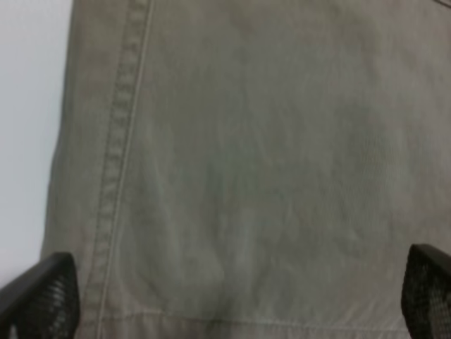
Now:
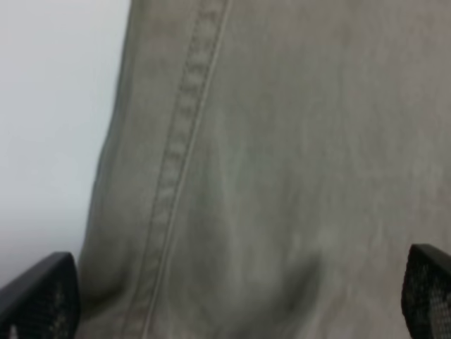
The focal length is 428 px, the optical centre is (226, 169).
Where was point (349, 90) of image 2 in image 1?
[251, 96]
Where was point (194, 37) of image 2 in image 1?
[120, 64]
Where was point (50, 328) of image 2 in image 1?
on the gripper
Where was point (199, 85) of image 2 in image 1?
[128, 101]
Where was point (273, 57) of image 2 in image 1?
[187, 75]
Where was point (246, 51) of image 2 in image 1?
[164, 72]
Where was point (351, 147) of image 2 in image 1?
[258, 142]
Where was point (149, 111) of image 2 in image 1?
[89, 123]
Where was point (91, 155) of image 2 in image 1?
[46, 162]
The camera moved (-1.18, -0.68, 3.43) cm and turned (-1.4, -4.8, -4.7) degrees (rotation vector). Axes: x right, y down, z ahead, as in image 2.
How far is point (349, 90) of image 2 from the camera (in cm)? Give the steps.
Same point in image 1: (251, 96)
Lens distortion: small
Without the rotation = (251, 96) rotated by (1.4, 4.8, 4.7) degrees = (294, 88)
Disparity in x = 294 - 349 = -55 px
Pixels from centre = 294 - 226 = 68 px
Depth = (focal length * move right - pixels from centre * move ahead) / disparity = (428 * (-1.18) - 68 * 3.43) / (-55) = (-505.04 - 233.24) / (-55) = -738.28 / (-55) = 13.4 cm
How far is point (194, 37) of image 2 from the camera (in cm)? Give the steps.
Same point in image 1: (120, 64)
Lens distortion: small
Without the rotation = (120, 64) rotated by (1.4, 4.8, 4.7) degrees = (166, 48)
Disparity in x = 166 - 194 = -28 px
Pixels from centre = 166 - 226 = -60 px
Depth = (focal length * move right - pixels from centre * move ahead) / disparity = (428 * (-1.18) - (-60) * 3.43) / (-28) = (-505.04 - (-205.8)) / (-28) = -299.24 / (-28) = 10.7 cm
